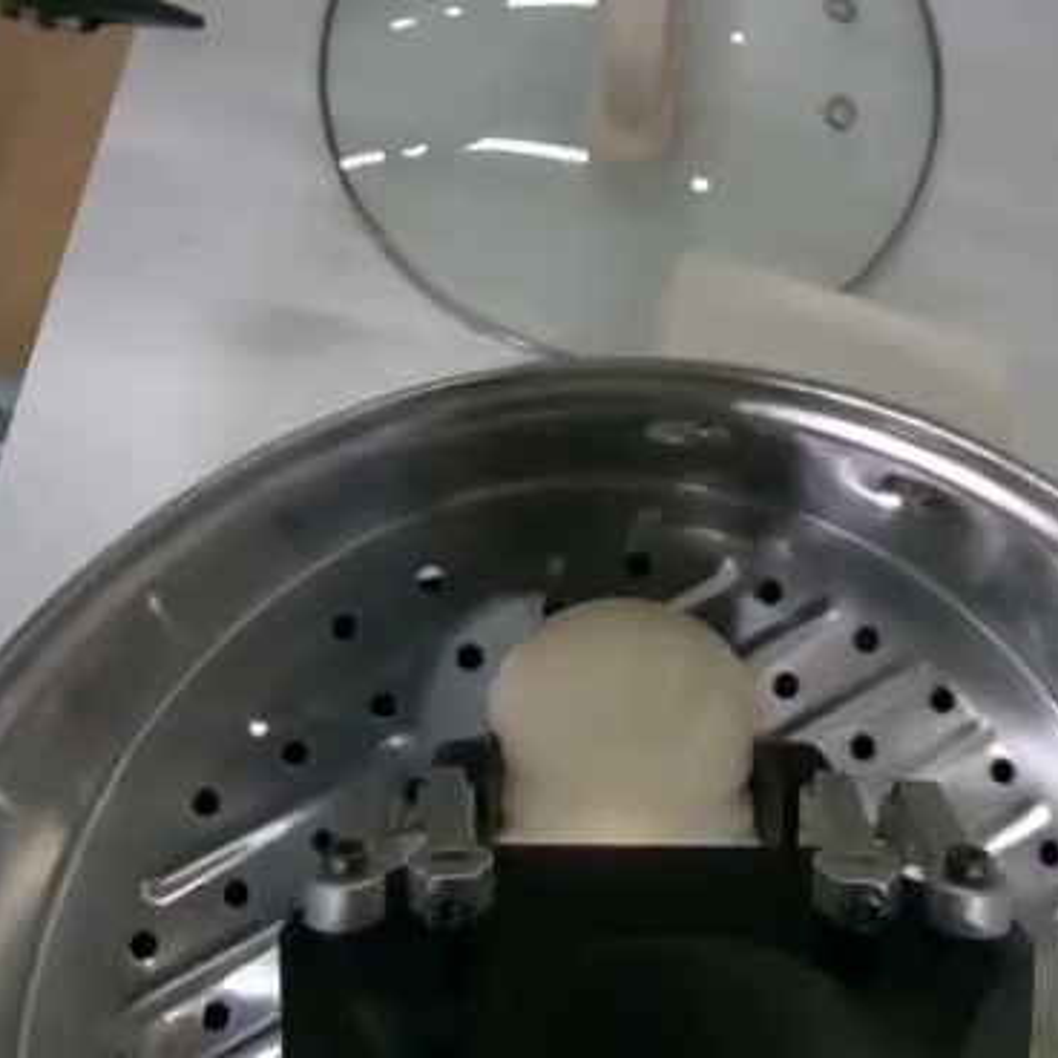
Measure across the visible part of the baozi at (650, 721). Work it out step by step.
Actual span ≈ 6.4 cm
Endpoints: (490, 721), (757, 721)
Apparent span = 757 - 490 = 267 px
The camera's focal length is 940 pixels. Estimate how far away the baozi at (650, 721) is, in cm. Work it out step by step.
Distance from the camera = focal length * actual span / apparent span = 940 * 6.4 / 267 = 22.5 cm
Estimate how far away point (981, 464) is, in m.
0.190
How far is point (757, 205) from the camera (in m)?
0.420
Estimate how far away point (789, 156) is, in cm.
42.5
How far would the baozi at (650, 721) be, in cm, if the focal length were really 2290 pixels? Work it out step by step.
Distance from the camera = focal length * actual span / apparent span = 2290 * 6.4 / 267 = 54.9 cm
